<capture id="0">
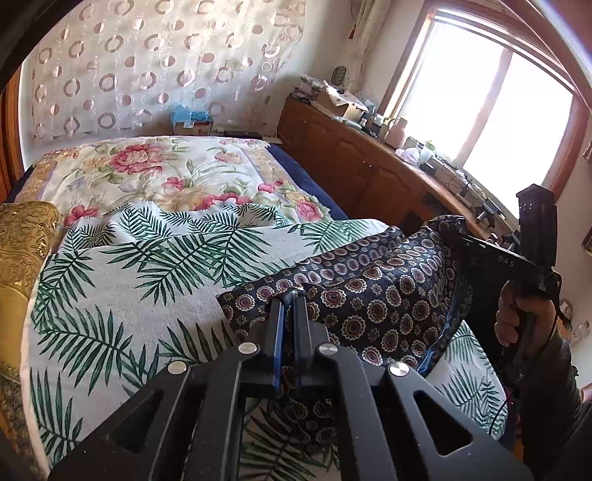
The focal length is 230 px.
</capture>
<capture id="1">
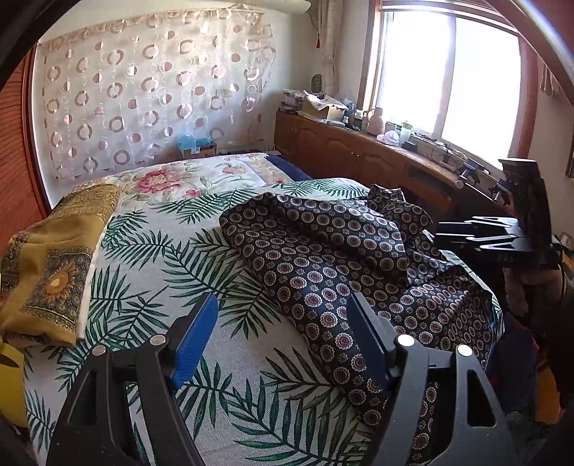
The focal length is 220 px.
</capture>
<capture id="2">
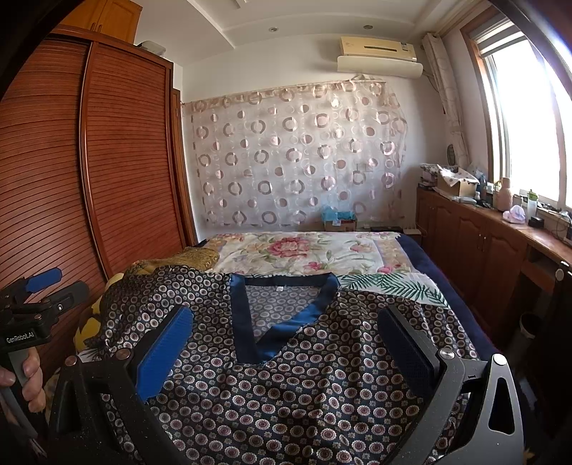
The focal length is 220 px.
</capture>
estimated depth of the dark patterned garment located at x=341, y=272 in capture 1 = 23.0 cm.
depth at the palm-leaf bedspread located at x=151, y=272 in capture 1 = 22.3 cm.
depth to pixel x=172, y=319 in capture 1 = 18.4 cm.
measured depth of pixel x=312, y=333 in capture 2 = 31.8 cm.
